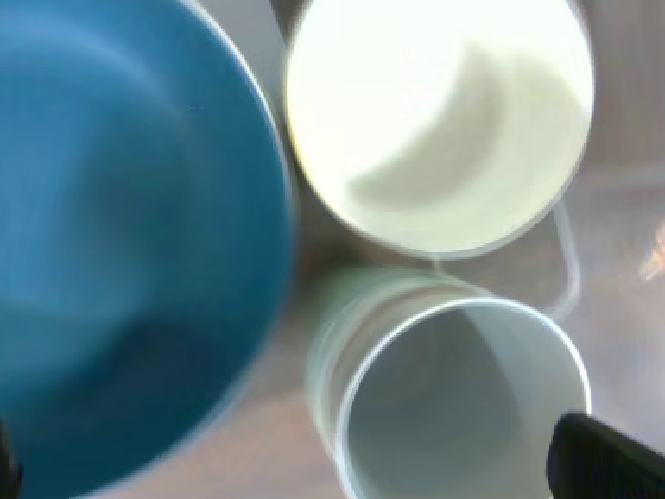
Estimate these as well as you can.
Prompt: In this picture, how far from the camera is the point at 512,190?
A. 387 millimeters B. 246 millimeters C. 608 millimeters
Response: B. 246 millimeters

Prompt: Compared with the point at 370,256, is the point at 557,356 closer to the camera?
A. Yes B. No
Response: A. Yes

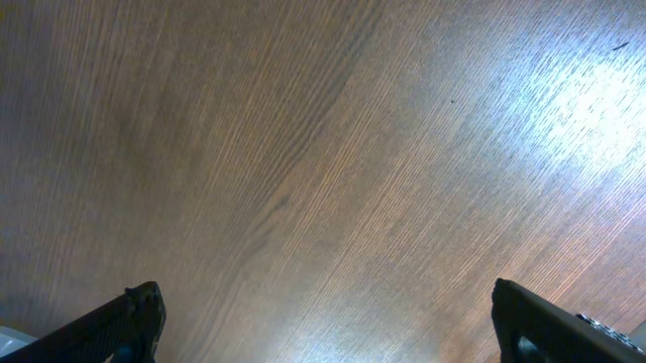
Prompt: In this picture, how far from the camera is the point at 184,84?
A. 152 millimeters B. 48 millimeters C. 86 millimeters D. 269 millimeters
Response: D. 269 millimeters

Prompt: Compared with the point at 519,237, is the point at 523,30 closer to the camera?
A. No B. Yes
Response: B. Yes

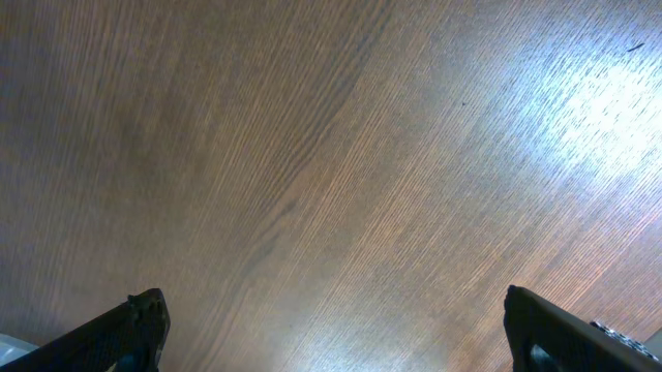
Prompt: In this picture, how far from the camera is the point at 243,255?
A. 322 millimeters B. 202 millimeters
Response: A. 322 millimeters

Prompt: Compared with the point at 451,30, is the point at 592,253 closer to the camera?
A. Yes B. No
Response: B. No

